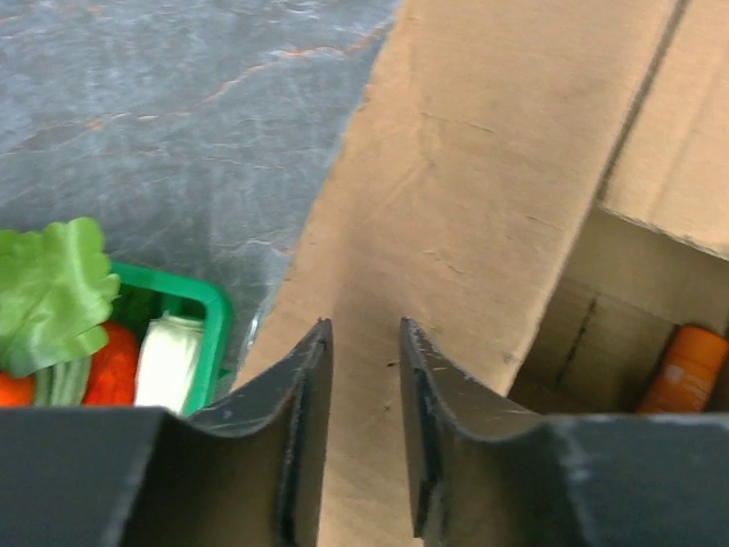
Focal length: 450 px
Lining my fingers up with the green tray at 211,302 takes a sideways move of 9.5 cm left.
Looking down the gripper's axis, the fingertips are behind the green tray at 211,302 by 8.1 cm.
